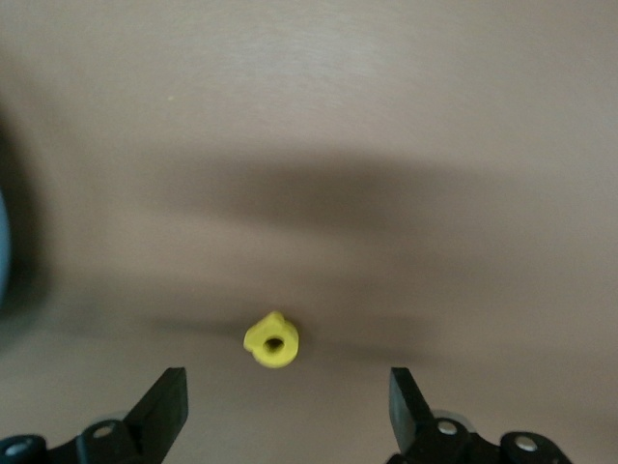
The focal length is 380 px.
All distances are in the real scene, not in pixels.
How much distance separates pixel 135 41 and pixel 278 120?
68 millimetres

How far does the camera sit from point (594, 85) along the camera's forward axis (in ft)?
0.525

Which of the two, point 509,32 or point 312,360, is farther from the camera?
point 312,360

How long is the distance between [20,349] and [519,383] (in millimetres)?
277

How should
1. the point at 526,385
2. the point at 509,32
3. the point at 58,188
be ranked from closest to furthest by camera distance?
1. the point at 509,32
2. the point at 58,188
3. the point at 526,385

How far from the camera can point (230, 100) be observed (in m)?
0.165

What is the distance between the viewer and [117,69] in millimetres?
161

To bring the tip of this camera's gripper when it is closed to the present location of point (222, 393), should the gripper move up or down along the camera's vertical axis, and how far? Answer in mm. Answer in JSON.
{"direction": "down", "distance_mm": 28}

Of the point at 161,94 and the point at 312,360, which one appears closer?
the point at 161,94

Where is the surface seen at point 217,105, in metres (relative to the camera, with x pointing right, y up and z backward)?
(-0.042, 0.058, -0.165)

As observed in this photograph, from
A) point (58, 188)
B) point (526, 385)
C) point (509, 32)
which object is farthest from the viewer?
point (526, 385)

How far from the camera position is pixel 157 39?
0.516 feet

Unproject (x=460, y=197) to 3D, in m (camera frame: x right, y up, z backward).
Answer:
(0.070, 0.018, -0.176)

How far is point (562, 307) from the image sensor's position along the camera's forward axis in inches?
7.59

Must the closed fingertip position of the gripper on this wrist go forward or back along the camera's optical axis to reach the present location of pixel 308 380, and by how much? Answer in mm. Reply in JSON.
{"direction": "forward", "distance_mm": 44}

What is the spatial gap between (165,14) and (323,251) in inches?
4.88

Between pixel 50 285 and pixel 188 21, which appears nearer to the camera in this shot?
pixel 188 21

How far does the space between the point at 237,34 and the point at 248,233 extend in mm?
88

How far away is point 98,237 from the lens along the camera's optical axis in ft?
0.604

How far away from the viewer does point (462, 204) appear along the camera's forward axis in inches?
6.97

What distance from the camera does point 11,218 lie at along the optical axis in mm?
181

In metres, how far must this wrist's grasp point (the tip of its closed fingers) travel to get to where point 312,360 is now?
0.042

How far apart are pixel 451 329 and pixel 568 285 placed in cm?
6.2

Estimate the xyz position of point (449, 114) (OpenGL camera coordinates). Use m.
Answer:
(0.061, 0.054, -0.165)

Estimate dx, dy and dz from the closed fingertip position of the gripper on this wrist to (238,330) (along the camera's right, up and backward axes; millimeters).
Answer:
(-29, 12, -36)

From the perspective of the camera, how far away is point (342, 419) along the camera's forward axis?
216 mm

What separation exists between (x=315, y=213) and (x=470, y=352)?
11.4cm
